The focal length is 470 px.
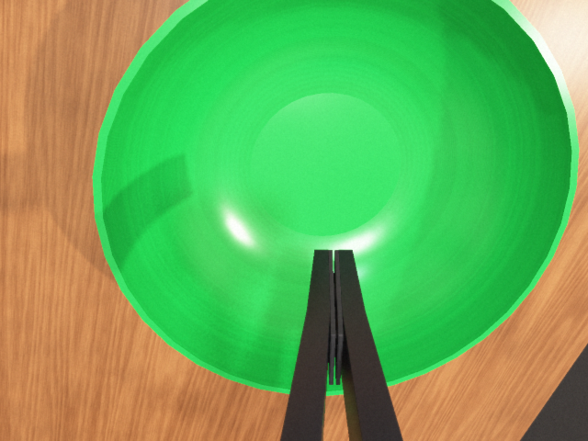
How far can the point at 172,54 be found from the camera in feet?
0.58

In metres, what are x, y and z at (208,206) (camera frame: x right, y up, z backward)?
(-0.043, 0.007, -0.239)

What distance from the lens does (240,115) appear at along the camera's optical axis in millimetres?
226

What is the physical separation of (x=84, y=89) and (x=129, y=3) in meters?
0.04

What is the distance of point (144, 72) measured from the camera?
16.7cm

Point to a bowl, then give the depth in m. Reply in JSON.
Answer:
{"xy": [334, 163], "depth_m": 0.242}

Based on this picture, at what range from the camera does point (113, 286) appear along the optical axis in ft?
0.89

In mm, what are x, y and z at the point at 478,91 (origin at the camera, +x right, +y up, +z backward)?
(83, 58, -208)

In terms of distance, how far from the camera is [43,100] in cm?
22.3

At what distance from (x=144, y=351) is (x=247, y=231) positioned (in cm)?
10.8

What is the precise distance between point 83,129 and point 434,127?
6.76 inches

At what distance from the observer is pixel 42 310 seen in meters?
0.28

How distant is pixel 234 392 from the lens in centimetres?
31.4

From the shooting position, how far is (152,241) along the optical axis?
0.22 meters

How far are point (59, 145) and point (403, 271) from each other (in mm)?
189
